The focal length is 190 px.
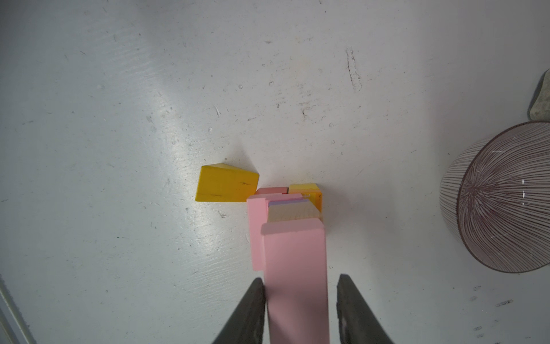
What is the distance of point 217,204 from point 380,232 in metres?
0.177

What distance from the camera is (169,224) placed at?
0.663ft

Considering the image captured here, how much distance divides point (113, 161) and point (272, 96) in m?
0.173

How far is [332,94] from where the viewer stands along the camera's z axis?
0.191m

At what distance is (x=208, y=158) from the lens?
195 mm

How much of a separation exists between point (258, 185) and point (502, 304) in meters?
0.311

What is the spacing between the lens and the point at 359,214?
206 mm

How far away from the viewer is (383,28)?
186 mm

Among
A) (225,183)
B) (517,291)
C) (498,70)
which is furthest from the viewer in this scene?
(517,291)

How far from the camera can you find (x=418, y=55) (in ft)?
0.621

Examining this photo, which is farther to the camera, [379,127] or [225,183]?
[379,127]

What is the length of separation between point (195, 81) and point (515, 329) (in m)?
0.448

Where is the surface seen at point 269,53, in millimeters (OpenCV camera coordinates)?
(-25, -117, 185)

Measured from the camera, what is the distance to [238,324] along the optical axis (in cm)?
6.6

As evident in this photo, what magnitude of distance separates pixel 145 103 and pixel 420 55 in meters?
0.275

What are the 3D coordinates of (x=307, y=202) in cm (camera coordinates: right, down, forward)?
(0.8, 1.3, 13.1)

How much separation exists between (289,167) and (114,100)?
0.182 m

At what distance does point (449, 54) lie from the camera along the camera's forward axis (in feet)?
0.624

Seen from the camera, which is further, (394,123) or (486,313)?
(486,313)

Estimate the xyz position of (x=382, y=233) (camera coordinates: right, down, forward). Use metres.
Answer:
(0.094, 0.052, 0.209)

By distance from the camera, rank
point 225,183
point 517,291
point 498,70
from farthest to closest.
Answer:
point 517,291
point 498,70
point 225,183

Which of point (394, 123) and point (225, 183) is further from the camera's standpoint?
point (394, 123)

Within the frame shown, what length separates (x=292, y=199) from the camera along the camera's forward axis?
0.462 ft
